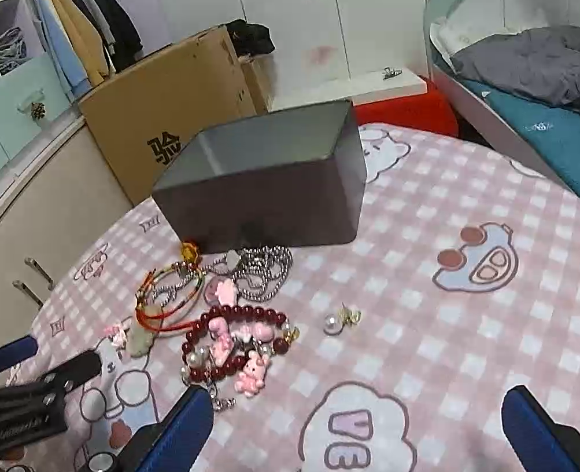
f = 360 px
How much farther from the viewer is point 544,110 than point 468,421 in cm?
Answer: 71.6
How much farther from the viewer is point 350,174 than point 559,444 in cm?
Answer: 18.1
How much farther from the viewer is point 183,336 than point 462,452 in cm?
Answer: 10.9
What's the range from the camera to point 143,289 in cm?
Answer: 27.1
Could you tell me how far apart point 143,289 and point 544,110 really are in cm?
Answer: 113.9
